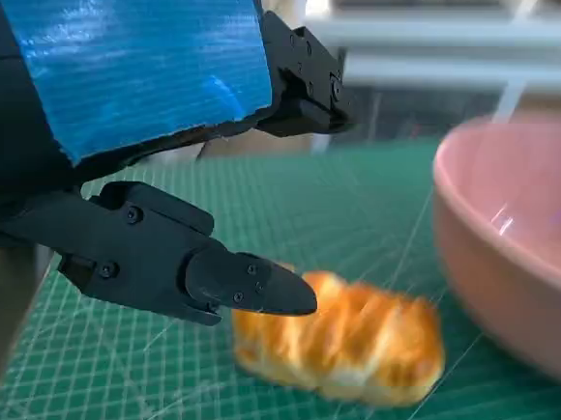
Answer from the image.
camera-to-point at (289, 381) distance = 195 millimetres
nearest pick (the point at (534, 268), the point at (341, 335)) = the point at (534, 268)
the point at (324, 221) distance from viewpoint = 326 millimetres
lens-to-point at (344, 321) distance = 188 millimetres
